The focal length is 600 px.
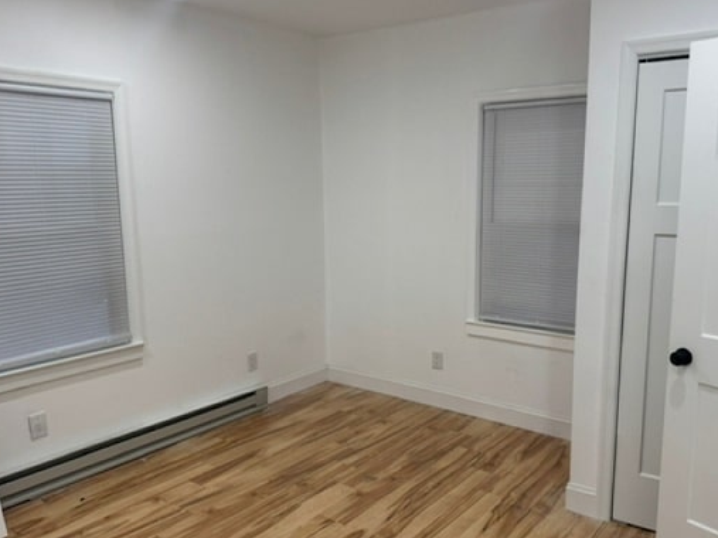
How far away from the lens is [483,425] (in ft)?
12.9

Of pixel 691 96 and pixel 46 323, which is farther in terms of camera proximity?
pixel 46 323

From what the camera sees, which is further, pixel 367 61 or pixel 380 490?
pixel 367 61

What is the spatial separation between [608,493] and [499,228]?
178 centimetres

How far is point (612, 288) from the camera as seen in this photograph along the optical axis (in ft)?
8.70

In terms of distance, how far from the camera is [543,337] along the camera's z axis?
12.2ft

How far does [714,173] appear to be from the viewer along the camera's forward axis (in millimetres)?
2090

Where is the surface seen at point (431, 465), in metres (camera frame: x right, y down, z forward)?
(0.42, 1.13, 3.40)

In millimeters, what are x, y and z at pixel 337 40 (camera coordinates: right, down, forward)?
(-152, -1693, 4524)

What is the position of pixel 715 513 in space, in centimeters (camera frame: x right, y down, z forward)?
(134, 92, 215)

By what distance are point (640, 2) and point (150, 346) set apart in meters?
3.13

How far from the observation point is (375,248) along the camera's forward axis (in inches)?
179

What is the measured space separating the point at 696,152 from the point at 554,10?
1.75 m

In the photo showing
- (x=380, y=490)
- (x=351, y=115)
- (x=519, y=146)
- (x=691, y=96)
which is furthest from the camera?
(x=351, y=115)

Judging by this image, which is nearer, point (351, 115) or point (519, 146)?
point (519, 146)

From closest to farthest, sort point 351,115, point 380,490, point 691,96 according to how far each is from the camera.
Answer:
point 691,96, point 380,490, point 351,115

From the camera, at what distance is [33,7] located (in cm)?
310

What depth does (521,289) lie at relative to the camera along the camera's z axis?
3850 mm

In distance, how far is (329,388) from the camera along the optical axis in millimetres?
4747

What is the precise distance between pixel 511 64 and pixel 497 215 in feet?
3.07

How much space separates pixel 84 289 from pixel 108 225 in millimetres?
376

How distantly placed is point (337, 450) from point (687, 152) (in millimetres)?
2514

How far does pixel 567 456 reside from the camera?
11.2 feet
